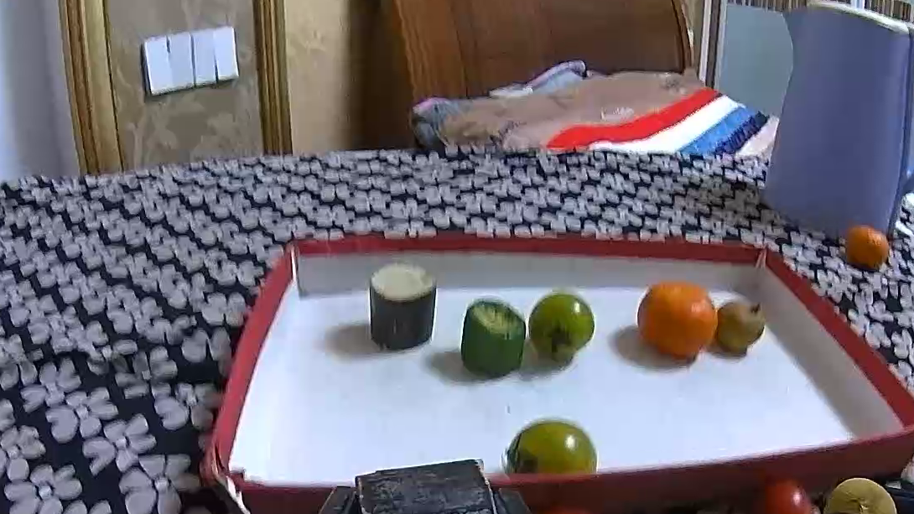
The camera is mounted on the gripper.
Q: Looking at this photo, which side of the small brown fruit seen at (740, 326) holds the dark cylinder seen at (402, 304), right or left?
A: left
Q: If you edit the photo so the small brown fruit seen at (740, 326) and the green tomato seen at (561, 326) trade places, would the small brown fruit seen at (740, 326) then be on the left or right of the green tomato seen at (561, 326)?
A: left
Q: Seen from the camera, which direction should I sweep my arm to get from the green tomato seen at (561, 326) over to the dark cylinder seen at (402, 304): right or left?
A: left
